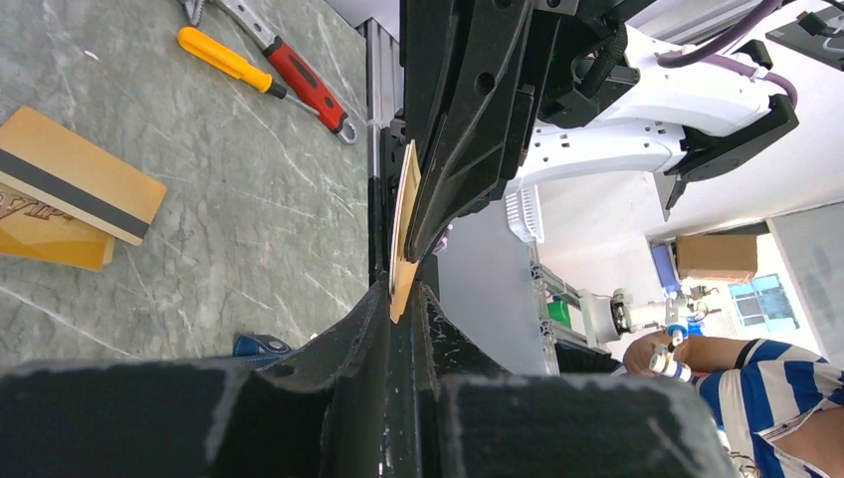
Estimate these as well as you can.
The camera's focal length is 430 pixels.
### How far must the fingertips go to be at the orange-gold card @ (42, 234) in centimetres? Leave out the unit.
21.7

### How far forward is the gold card @ (402, 268), measured from the fingertips along where the gripper points in centimetres? Leave out the unit.
2.9

### How far must I translate sideways so my jaws align with the gold card @ (402, 268) in centimetres? Leave out the unit. Count right as positive.
-0.2

